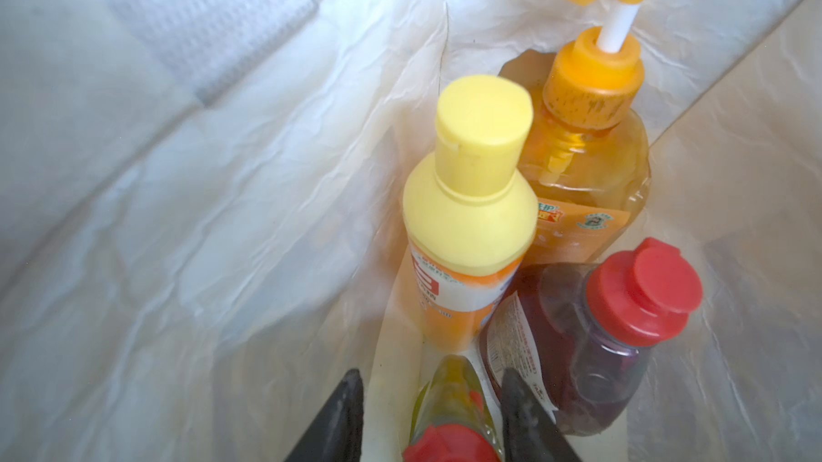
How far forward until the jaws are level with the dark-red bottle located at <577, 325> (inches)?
1.1 inches.
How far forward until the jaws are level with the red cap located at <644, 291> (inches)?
0.4 inches.
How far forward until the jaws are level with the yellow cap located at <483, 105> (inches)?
1.0 inches.
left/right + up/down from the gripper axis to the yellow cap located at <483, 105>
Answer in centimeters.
Right by 1.4 centimeters and up by 7.5 centimeters.
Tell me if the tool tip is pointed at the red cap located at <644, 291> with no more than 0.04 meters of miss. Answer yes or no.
No.
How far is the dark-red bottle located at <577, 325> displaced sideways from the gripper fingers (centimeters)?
Right by 5.9 centimeters.
